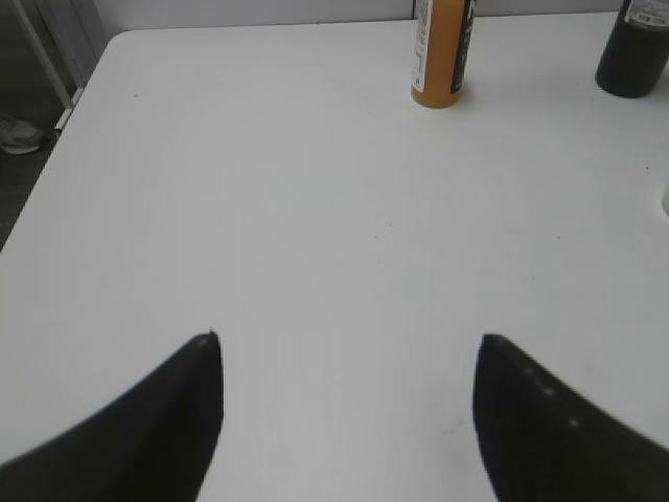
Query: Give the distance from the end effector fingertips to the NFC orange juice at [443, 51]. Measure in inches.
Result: The distance from the fingertips to the NFC orange juice at [443, 51] is 17in.
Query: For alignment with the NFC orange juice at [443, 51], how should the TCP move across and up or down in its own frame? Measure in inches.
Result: Aligning the claw with the NFC orange juice at [443, 51] in the gripper frame takes 4in right and 2in up.
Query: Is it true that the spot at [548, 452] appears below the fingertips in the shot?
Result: Yes.
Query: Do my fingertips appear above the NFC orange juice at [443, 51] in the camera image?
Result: No.
